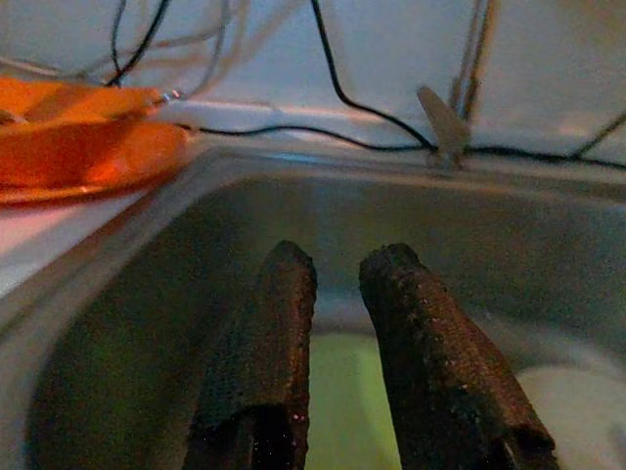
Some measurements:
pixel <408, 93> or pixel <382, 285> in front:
Pixel <382, 285>.
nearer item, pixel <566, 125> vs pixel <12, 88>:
Pixel <12, 88>.
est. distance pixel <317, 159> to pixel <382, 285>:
34 cm.
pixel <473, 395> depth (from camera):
6 cm.
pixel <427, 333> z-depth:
7 cm.
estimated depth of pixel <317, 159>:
41 cm.
